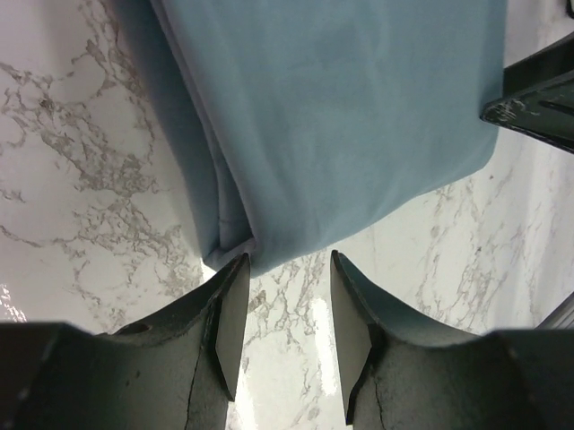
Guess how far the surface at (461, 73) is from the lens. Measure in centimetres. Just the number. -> 24.4
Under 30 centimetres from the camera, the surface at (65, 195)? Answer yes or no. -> Yes.
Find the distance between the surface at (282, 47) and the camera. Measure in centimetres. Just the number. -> 15.8
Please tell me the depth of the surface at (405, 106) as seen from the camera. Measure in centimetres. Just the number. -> 21.5
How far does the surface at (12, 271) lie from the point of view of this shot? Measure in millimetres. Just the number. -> 151
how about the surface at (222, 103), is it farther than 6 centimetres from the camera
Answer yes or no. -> Yes.
